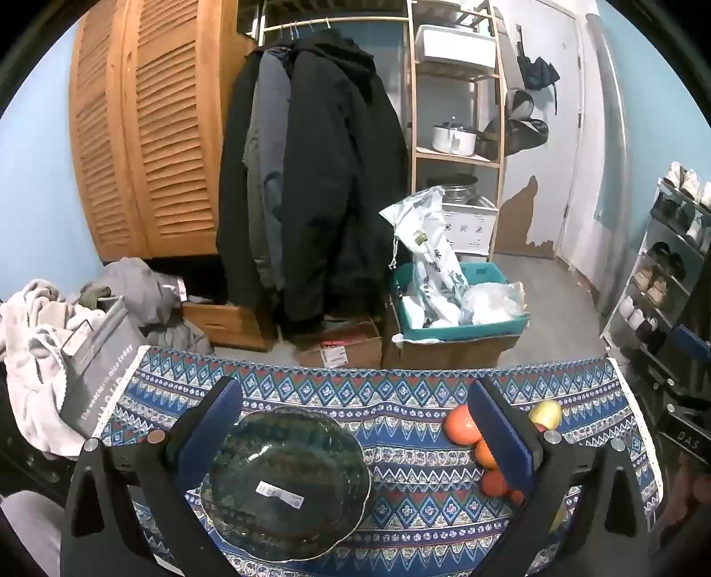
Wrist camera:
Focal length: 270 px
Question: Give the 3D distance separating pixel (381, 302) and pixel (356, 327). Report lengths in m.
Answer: Approximately 0.122 m.

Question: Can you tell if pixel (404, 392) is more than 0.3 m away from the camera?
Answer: Yes.

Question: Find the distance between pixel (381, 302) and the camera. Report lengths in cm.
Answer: Approximately 93.5 cm.

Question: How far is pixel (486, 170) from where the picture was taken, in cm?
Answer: Approximately 95.3 cm.

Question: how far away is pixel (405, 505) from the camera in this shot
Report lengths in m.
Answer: Approximately 0.285 m.

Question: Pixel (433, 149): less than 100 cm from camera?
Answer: Yes.

